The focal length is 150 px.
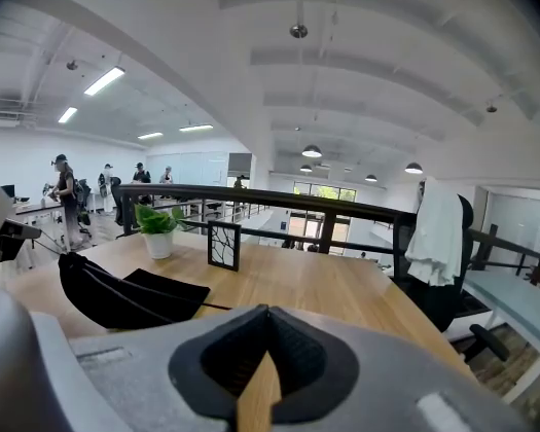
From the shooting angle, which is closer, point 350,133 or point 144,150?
point 350,133

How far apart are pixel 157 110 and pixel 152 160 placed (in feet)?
6.982

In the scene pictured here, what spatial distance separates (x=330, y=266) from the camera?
0.564 m

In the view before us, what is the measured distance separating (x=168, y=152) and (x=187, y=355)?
6662 millimetres

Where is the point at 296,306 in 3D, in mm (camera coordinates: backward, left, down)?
(-332, -65, 213)

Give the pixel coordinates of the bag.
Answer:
[124, 292]

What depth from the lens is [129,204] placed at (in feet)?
3.321

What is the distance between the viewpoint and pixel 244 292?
363 millimetres

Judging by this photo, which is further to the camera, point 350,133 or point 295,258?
point 350,133

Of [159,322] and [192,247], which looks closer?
[159,322]

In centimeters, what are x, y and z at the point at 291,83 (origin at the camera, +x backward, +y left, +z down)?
(-294.8, -49.5, -298.8)

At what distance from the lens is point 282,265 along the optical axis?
539 mm

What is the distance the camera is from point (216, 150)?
4.871 metres

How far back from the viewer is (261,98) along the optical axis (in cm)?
346.1

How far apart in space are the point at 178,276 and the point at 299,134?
5.428 metres

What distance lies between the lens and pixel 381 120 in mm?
3295

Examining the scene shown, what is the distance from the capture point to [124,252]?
448 millimetres

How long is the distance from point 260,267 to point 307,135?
5286 millimetres
